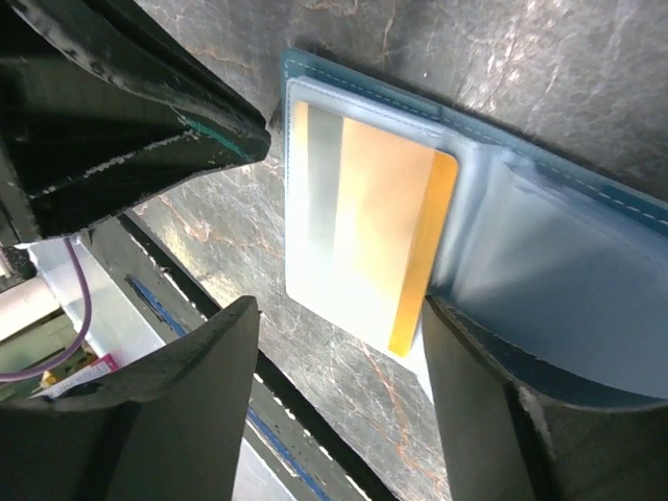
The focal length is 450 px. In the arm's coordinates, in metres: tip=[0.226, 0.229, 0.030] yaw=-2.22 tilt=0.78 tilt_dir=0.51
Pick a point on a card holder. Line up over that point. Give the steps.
Card holder: pixel (621, 287)
Spot straight below the gripper: (374, 280)
Offset right in the image ≈ 0.071 m
Offset up in the image ≈ 0.034 m
Image right, in the arm's axes = (cos(yaw), sin(yaw)) = (cos(-2.22), sin(-2.22)) = (-0.605, -0.797)
Image up, in the arm's axes = (-sin(yaw), cos(yaw)) = (0.797, -0.605)
Move = offset right × image right + offset up × image up = 0.071 × (-0.605, -0.797) + 0.034 × (0.797, -0.605) = (-0.016, -0.077) m
New position = tip + move = (0.226, 0.229) + (-0.016, -0.077) = (0.210, 0.152) m
Distance to move = √((-0.016)² + (-0.077)²) = 0.079 m
Lined up already (within 0.02 m)? 0.079 ≥ 0.02, so no
